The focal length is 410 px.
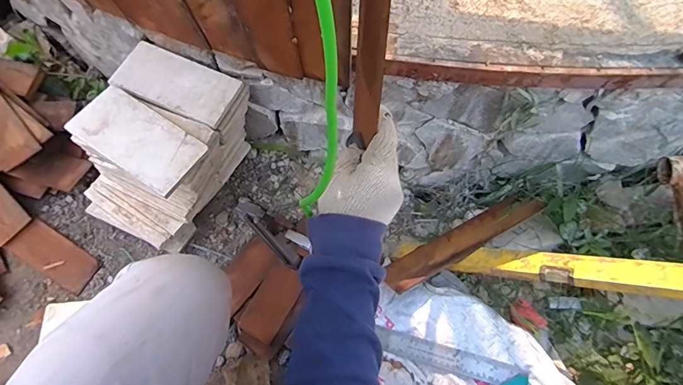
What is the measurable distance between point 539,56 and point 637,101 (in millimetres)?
211

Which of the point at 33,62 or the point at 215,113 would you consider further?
the point at 33,62

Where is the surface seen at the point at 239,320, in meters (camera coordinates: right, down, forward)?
(-0.194, 0.243, 0.777)

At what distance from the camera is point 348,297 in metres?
0.403

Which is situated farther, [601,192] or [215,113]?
[601,192]

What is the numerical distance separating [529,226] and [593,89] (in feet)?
0.942

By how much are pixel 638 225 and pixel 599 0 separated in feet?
1.642

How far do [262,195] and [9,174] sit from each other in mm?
501

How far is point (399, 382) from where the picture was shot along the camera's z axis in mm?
666

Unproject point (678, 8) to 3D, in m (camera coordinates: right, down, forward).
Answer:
(0.523, -0.285, 0.632)

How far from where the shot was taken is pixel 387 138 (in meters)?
0.420

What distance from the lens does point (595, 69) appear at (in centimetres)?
57.7

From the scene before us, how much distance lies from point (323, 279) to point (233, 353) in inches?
17.49

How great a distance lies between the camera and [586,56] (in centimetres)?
58.5

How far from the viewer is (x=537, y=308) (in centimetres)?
79.8

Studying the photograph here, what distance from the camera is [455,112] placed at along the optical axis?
693 mm

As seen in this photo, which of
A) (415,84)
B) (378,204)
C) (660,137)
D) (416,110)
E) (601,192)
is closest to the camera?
(378,204)

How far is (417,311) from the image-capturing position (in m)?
0.721

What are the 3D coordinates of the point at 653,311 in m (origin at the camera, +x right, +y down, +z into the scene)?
(0.568, 0.216, 0.742)

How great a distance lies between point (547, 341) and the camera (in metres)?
0.773

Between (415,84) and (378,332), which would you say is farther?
(378,332)

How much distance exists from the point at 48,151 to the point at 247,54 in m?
0.510

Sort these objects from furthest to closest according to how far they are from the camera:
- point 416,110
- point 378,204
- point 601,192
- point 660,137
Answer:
point 601,192, point 660,137, point 416,110, point 378,204
